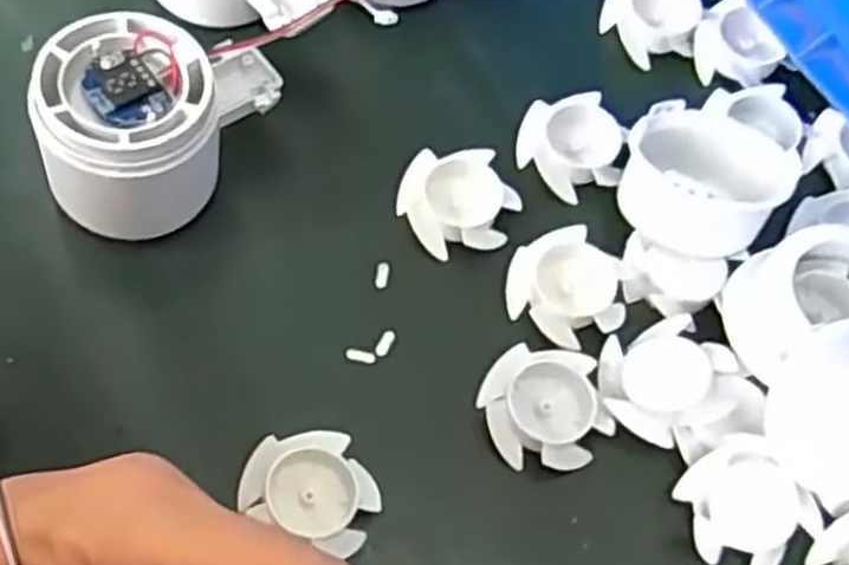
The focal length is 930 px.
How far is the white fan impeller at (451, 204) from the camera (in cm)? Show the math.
Opposite edges: (395, 204), (522, 204)
Physical size ~ 4.5 cm
Size in the image = 522 - 395 = 127 px
Depth = focal length * physical size / size in the image = 930 * 4.5 / 127 = 33.0 cm
